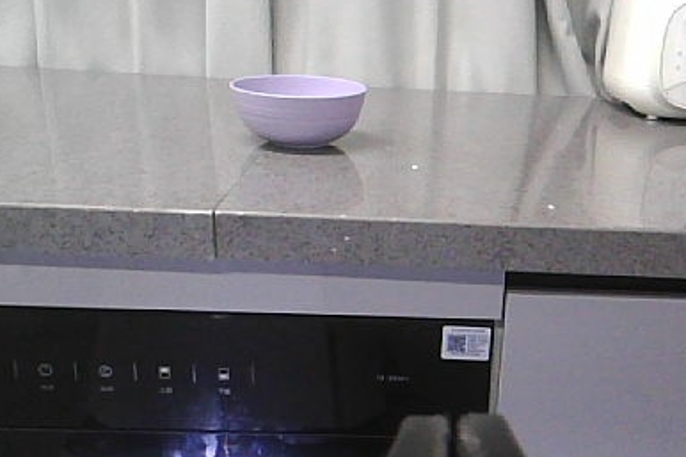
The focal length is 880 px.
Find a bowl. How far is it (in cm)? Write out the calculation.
Position in the image: (301, 111)
Edges: (239, 111), (359, 111)
Size in the image = 359 - 239 = 120 px
Actual size ≈ 11.5 cm
Depth = focal length * actual size / size in the image = 880 * 11.5 / 120 = 84.3 cm
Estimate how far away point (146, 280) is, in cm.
72.0
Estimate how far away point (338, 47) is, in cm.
126.3
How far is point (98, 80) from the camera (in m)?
1.196
